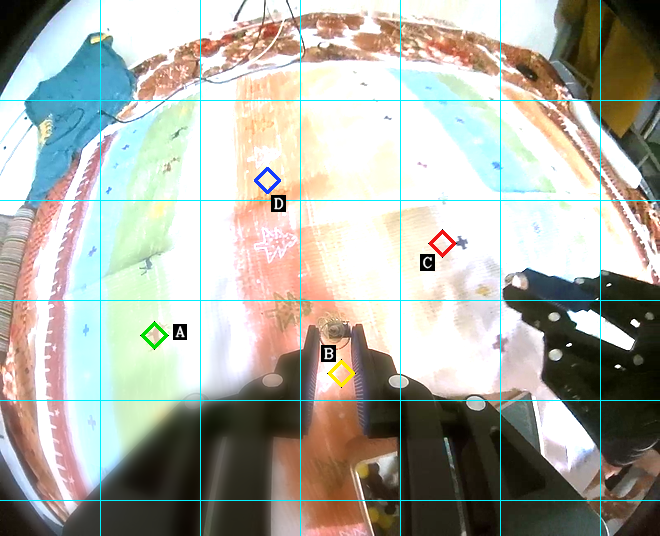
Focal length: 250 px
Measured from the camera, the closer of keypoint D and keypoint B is keypoint B.
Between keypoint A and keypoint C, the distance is 30.6 centimeters.
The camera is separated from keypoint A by 19.6 centimeters.
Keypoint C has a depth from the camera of 24.6 centimeters.
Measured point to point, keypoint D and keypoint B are 22.0 centimeters apart.
